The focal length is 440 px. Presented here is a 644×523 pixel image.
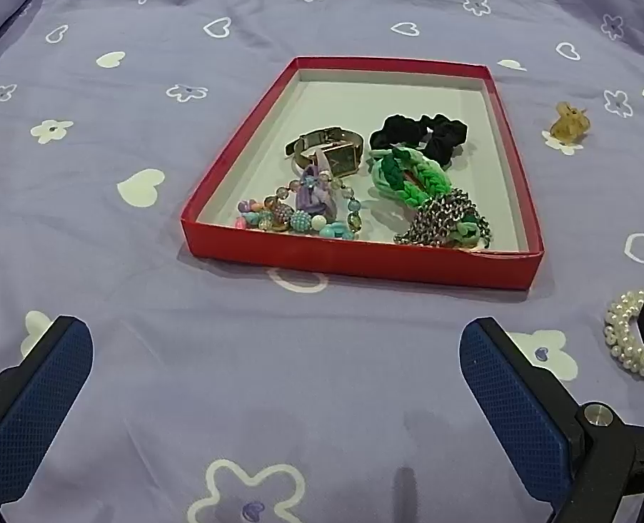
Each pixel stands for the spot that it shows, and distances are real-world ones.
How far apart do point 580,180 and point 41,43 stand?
674mm

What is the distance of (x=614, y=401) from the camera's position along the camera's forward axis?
17.3 centimetres

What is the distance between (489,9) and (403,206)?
1.439ft

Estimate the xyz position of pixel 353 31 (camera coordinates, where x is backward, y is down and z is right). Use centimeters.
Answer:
(-49.2, -28.1, 4.5)

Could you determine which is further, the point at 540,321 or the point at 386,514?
the point at 540,321

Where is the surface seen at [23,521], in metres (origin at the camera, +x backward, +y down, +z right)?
(-0.134, 0.120, -0.121)

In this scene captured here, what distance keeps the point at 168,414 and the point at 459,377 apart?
0.127 m

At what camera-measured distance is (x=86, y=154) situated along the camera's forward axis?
0.329 meters

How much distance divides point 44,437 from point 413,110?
1.306ft

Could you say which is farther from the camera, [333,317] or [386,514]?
[333,317]

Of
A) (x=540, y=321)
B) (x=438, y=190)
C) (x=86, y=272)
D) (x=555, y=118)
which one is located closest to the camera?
(x=540, y=321)

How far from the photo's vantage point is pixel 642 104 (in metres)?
0.410

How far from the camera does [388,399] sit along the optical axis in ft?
0.587

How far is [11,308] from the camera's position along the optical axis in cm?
21.1

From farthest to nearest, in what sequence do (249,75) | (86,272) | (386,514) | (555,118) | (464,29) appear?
(464,29) > (249,75) > (555,118) > (86,272) > (386,514)

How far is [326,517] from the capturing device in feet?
0.459

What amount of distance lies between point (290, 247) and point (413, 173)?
0.325 feet

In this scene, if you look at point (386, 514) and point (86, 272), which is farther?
point (86, 272)

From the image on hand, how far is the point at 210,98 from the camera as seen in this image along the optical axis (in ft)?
1.316

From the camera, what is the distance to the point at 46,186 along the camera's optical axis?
297mm

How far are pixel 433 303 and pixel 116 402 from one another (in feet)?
0.546

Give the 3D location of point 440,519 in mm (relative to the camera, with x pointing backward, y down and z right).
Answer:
(-140, 97, 46)

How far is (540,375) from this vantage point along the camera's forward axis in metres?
0.087
